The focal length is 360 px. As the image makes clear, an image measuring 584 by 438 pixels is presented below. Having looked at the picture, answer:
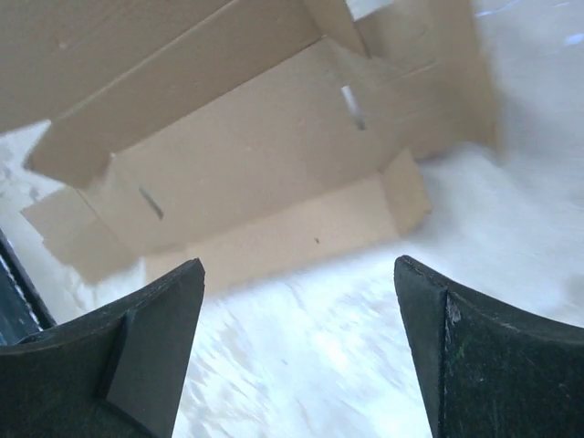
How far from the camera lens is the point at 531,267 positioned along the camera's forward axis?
21.5cm

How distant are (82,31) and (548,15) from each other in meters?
0.261

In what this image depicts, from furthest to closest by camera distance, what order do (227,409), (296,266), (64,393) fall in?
(227,409)
(296,266)
(64,393)

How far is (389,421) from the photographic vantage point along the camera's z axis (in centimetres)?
24.6

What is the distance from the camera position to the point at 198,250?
1.010 ft

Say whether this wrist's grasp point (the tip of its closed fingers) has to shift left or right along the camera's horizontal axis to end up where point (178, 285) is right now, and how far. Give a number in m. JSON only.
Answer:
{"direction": "left", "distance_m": 0.039}

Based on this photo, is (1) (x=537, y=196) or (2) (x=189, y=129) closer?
(1) (x=537, y=196)

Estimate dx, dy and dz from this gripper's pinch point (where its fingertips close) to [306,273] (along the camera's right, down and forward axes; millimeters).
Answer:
(7, 21, 120)

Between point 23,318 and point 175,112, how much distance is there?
0.322 meters

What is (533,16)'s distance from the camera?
215mm

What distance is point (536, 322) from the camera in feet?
0.250

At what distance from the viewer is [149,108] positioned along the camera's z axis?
0.233 meters

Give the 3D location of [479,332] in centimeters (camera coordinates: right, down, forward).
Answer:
(4.0, 2.4, 7.8)

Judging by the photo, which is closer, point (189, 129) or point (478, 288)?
point (478, 288)

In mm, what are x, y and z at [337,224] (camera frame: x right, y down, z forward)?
(28, 0, 261)

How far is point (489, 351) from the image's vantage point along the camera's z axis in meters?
0.074

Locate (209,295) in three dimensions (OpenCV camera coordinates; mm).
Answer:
(-75, 60, 303)

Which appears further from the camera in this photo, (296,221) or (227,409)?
(227,409)

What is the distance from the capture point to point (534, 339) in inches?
2.37

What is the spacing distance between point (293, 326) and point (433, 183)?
0.476 ft

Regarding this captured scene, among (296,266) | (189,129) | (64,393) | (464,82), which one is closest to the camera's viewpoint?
(64,393)

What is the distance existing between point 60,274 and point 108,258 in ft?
0.304

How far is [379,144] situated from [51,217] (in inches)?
10.58

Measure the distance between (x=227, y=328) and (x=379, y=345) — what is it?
12.4 cm

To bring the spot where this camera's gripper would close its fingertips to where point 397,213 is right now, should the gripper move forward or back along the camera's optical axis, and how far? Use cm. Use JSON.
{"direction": "forward", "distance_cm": 9.4}

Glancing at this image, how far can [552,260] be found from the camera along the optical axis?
0.691 ft

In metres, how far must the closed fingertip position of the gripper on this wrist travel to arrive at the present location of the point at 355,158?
0.121
